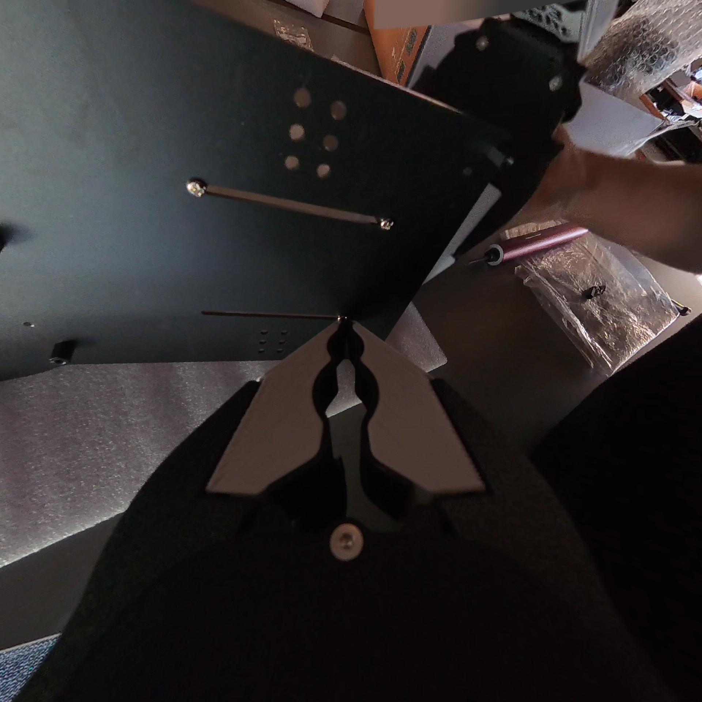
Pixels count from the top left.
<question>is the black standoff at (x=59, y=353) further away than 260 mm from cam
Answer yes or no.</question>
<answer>No.</answer>
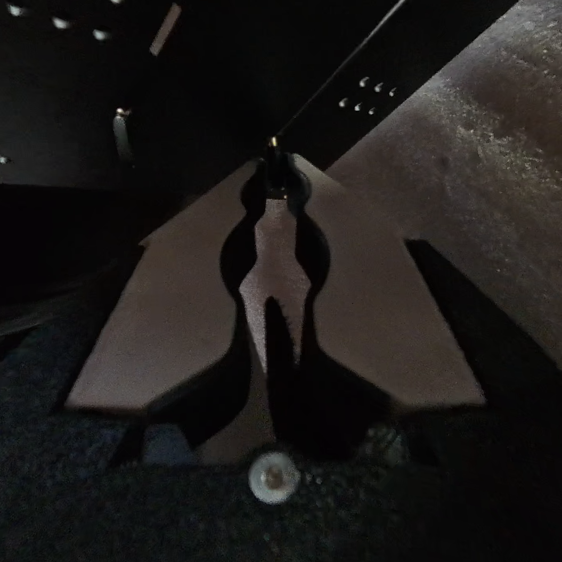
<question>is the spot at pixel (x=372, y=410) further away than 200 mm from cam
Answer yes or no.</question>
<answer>No.</answer>
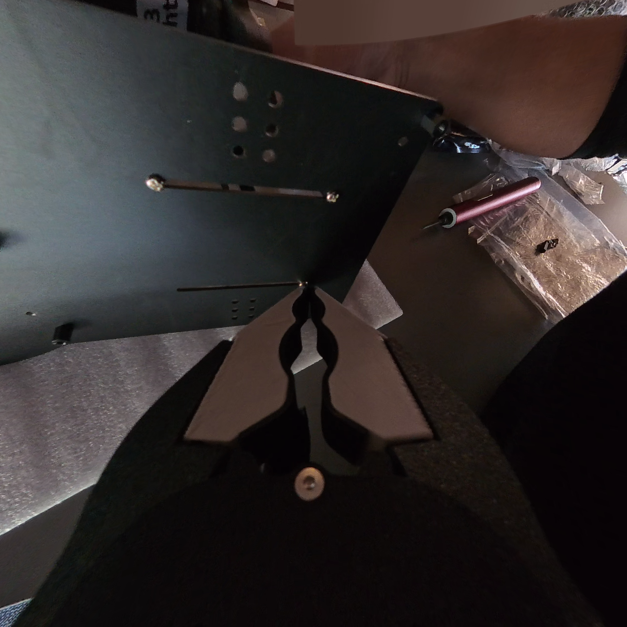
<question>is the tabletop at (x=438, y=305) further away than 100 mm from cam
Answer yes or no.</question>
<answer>Yes.</answer>
